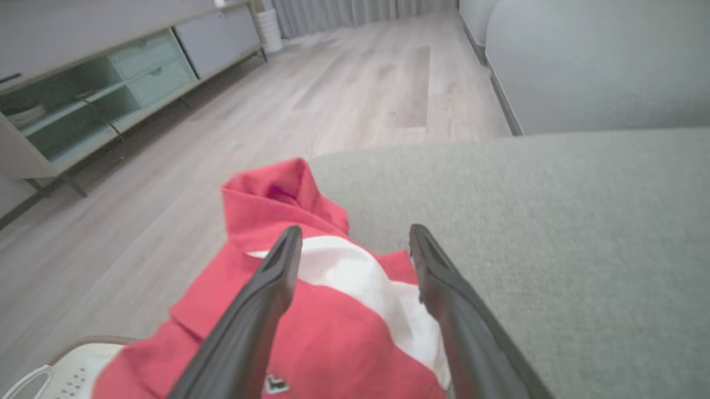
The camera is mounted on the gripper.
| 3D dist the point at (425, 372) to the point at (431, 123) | 108.6 centimeters |
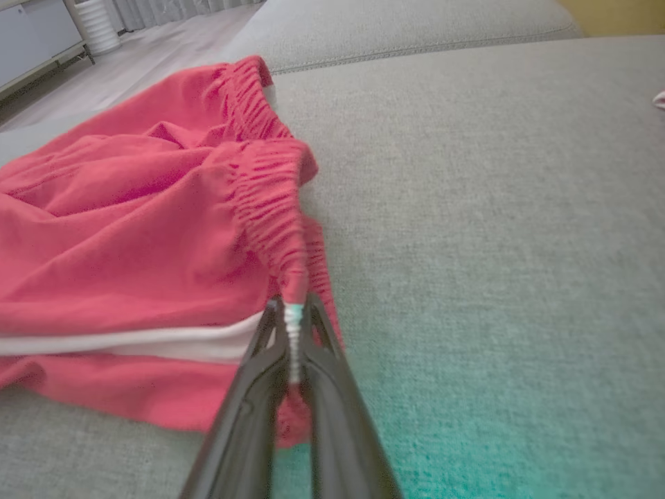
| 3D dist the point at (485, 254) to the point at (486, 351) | 4.0 centimeters |
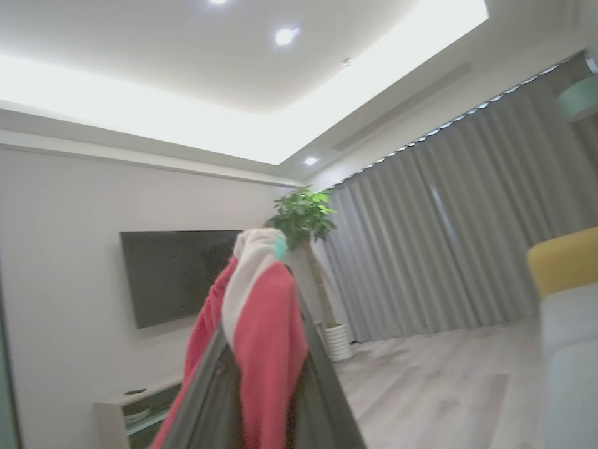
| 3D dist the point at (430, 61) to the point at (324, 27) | 109.2 centimeters |
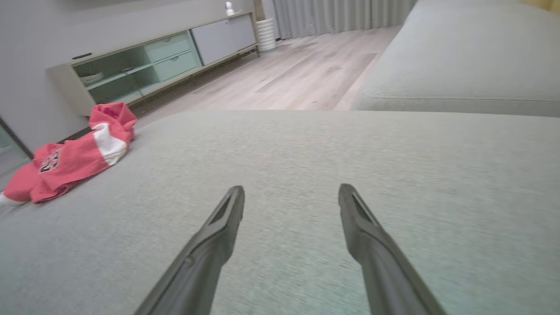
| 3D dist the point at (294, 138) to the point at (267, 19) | 326.9 centimeters |
